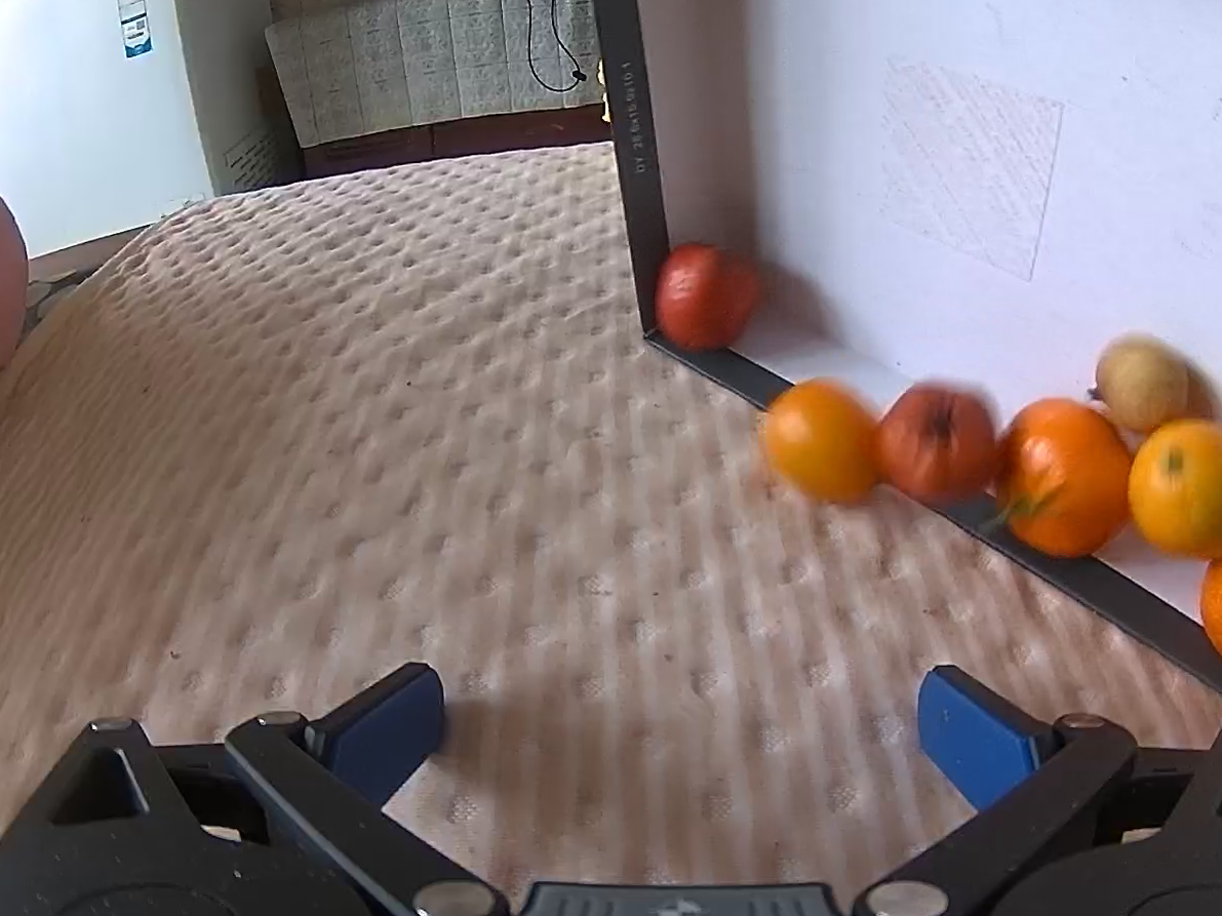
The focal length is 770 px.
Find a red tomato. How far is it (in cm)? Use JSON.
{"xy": [937, 444], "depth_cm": 17.8}
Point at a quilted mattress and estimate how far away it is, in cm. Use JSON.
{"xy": [376, 466], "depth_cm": 22.0}
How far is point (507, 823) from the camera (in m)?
0.139
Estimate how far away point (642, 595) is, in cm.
18.4
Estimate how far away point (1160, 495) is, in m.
0.144
